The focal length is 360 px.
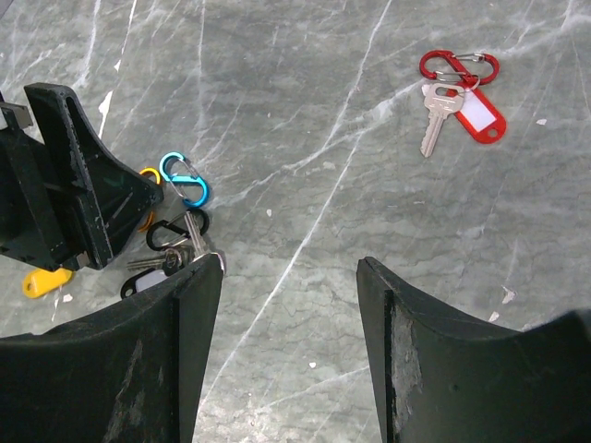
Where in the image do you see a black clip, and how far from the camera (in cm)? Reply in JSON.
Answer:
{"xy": [171, 233], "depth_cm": 27.7}

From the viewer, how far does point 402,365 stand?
8.2cm

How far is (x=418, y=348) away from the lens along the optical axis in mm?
70

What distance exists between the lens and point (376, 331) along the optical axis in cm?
10.9

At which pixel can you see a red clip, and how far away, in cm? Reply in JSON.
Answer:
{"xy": [459, 66], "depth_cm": 24.9}

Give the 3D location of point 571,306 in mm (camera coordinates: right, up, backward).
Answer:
(161, -53, -215)

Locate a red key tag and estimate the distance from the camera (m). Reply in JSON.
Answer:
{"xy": [480, 120], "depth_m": 0.241}

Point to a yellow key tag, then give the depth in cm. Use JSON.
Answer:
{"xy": [44, 281], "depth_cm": 28.9}

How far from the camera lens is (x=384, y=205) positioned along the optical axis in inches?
9.74

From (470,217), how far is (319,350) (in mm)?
131

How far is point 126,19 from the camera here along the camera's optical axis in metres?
0.321

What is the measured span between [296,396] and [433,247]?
0.435 feet

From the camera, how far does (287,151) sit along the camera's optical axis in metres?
0.268

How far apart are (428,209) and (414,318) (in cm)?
17.3

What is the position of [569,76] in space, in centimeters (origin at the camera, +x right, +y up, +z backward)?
(17.6, 9.4, -23.6)

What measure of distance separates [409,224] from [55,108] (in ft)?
0.680

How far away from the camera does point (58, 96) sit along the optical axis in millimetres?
163

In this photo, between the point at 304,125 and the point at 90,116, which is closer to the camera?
the point at 304,125

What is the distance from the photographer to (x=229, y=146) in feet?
0.915

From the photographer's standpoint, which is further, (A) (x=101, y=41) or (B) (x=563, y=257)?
(A) (x=101, y=41)

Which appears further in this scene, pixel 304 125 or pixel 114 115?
pixel 114 115
